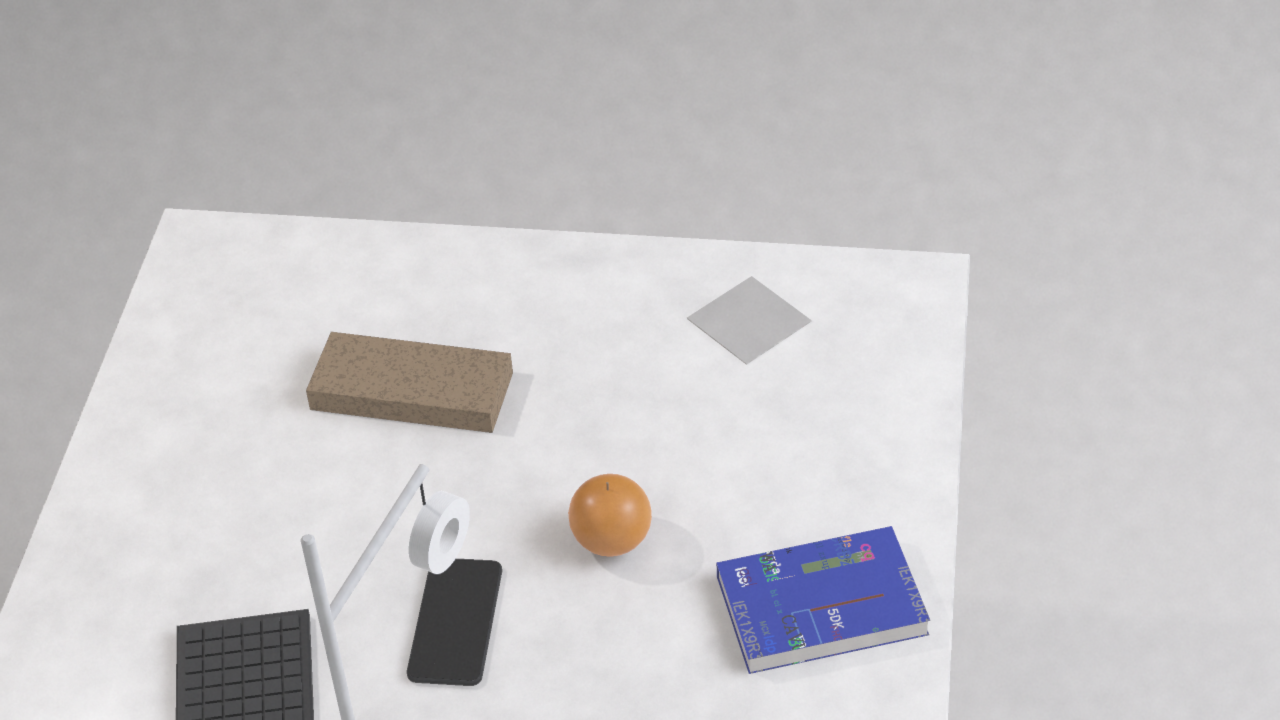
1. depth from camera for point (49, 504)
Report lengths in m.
2.43
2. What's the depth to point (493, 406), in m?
2.46
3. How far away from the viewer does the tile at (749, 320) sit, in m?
2.57
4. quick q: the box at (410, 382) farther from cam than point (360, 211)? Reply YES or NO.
NO.
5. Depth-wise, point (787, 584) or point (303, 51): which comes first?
point (787, 584)
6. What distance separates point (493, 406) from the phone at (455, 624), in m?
0.28
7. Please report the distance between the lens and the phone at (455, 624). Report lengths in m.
2.29
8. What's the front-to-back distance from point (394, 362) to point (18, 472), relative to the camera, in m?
1.21
